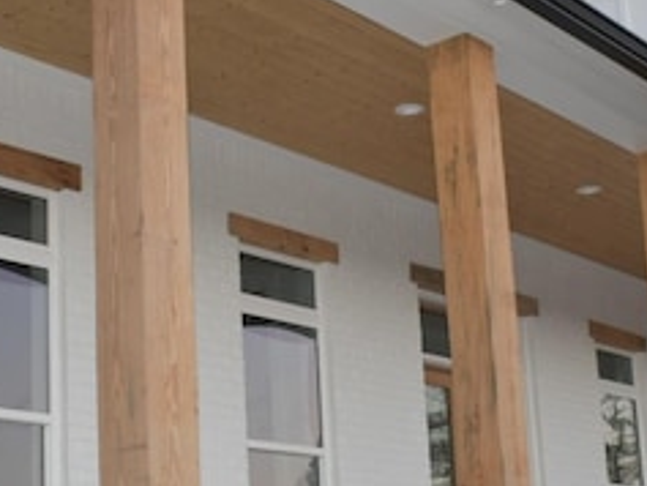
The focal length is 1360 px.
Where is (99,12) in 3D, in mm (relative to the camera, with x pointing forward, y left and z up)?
(4619, 748, 769)

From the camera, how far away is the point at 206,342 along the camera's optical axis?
25.3 ft

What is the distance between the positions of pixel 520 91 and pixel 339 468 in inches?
106

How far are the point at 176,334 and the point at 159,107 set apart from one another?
2.47ft

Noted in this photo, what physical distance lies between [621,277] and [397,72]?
5430 mm

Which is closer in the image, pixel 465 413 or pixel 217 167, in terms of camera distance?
pixel 465 413

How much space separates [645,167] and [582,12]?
5.56 feet

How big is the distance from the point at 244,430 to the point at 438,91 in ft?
8.08

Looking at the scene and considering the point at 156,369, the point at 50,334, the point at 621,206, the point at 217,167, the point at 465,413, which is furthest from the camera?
the point at 621,206

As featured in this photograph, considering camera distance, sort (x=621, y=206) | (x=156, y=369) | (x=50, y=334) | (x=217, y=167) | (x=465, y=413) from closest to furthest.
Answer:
(x=156, y=369) < (x=465, y=413) < (x=50, y=334) < (x=217, y=167) < (x=621, y=206)

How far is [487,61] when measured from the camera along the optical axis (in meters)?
6.36

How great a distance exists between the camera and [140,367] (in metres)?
4.15

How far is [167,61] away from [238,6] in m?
1.82

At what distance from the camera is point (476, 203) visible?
5.96 metres

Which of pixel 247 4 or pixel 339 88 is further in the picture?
pixel 339 88

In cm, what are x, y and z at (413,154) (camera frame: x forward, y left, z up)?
(861, -57, 56)

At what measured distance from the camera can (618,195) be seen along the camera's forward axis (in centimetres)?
947

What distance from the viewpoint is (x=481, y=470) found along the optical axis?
574 centimetres

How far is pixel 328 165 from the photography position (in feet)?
29.1

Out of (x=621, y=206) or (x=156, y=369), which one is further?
(x=621, y=206)

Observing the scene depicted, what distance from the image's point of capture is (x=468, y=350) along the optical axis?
5820 mm

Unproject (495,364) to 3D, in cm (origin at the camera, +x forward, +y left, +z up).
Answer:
(573, -73, -51)

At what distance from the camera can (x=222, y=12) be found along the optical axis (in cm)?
636
